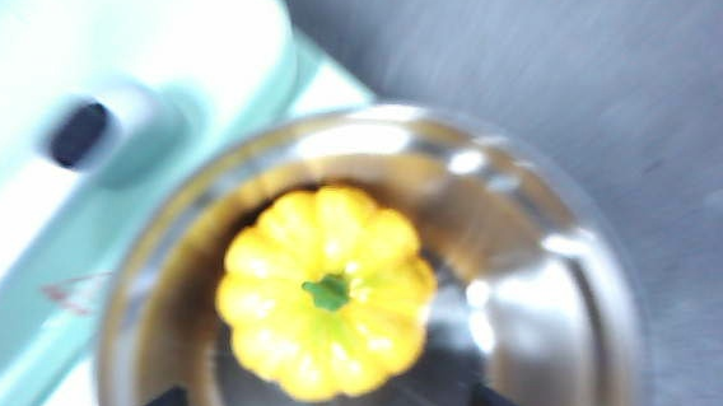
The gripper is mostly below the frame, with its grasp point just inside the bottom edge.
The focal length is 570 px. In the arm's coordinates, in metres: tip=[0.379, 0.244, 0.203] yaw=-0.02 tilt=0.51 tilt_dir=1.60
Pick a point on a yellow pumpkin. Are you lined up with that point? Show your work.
Yellow pumpkin: pixel (326, 289)
Going straight down, the gripper lands at: (332, 384)
Error right in the image ~ -0.003 m
Error up in the image ~ 0.031 m
Image right, in the arm's axes = (cos(yaw), sin(yaw)) = (cos(-0.02), sin(-0.02)) = (1.000, -0.020)
Image up, in the arm's axes = (-sin(yaw), cos(yaw)) = (0.020, 1.000)
Move = error right * image right + error up * image up = -0.003 * (1.000, -0.020) + 0.031 * (0.020, 1.000) = (-0.002, 0.031) m
Target = tip + move = (0.379, 0.244) + (-0.002, 0.031) = (0.377, 0.275) m
Length of the move = sqrt((-0.002)**2 + 0.031**2) = 0.031 m
Lined up (within 0.02 m)? 0.031 >= 0.02, so no
